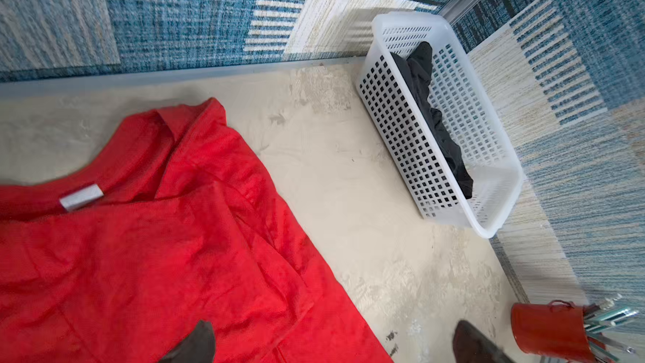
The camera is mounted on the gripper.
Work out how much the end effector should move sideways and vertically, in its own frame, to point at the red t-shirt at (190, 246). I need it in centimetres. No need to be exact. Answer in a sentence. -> In gripper coordinates, pointing the fingers straight at the red t-shirt at (190, 246) calls for a shift of 14 centimeters left and 6 centimeters down.
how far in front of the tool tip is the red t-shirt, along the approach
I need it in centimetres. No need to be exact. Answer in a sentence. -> Along where the gripper points, the separation between its tips and the red t-shirt is 13 centimeters.
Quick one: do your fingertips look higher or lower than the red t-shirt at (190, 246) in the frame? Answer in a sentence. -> The fingertips are lower in the frame.
